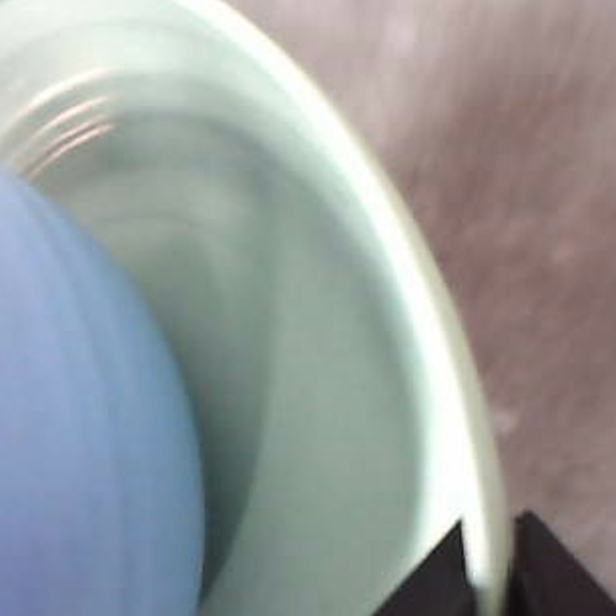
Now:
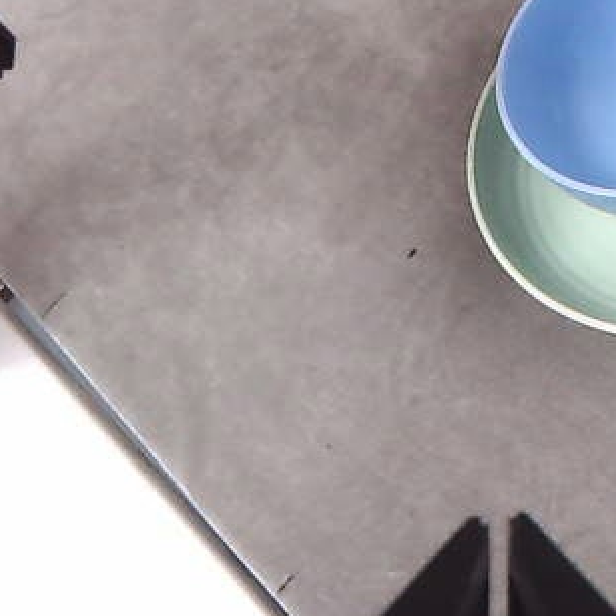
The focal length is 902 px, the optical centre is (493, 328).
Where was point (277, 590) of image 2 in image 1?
out of view
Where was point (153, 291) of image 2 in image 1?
out of view
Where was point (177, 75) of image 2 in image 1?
out of view
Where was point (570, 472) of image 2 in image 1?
out of view
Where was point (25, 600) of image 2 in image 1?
out of view
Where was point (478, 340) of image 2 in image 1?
out of view
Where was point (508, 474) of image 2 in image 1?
out of view
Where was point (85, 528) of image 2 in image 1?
out of view
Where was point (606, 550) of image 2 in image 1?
out of view
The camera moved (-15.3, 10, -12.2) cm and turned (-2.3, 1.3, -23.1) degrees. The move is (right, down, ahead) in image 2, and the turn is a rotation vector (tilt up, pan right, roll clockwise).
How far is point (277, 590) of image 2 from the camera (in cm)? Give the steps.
Same point in image 1: out of view, so can't triangulate
Depth ≈ 38.1 cm
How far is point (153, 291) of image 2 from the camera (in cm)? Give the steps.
Same point in image 1: out of view, so can't triangulate
Depth ≈ 47.2 cm
